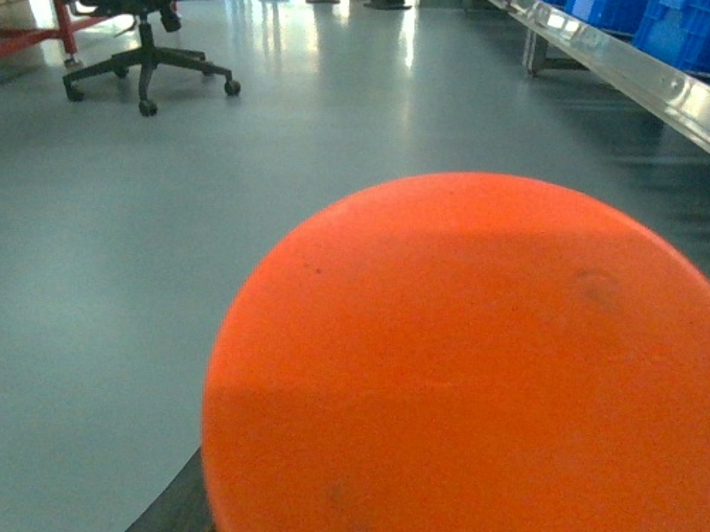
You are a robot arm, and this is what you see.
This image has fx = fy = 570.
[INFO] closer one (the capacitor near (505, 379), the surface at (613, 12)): The capacitor near (505, 379).
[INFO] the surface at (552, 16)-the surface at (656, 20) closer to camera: The surface at (656, 20).
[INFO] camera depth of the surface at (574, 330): 70 millimetres.
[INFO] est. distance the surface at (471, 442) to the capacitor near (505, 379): 8 millimetres.
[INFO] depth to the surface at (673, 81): 1161 millimetres.
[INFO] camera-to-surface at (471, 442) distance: 64 millimetres.
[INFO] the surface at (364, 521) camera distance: 62 millimetres.
